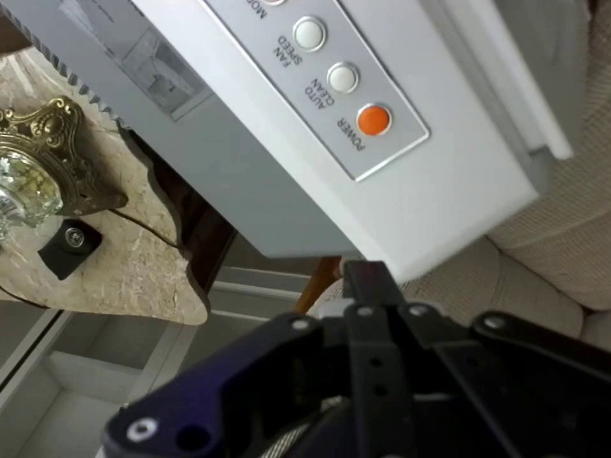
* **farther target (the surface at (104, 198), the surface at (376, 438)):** the surface at (104, 198)
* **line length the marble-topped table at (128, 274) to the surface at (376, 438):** 835 mm
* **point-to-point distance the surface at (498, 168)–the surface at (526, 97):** 37 mm
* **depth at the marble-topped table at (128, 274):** 837 mm
